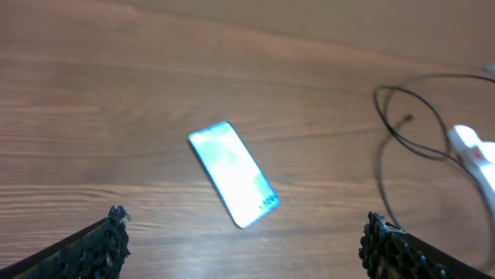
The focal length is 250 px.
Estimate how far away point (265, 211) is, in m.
0.363
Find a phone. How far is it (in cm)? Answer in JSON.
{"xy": [246, 192], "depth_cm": 36.7}
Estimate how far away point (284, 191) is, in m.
0.395
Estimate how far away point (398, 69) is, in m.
0.670
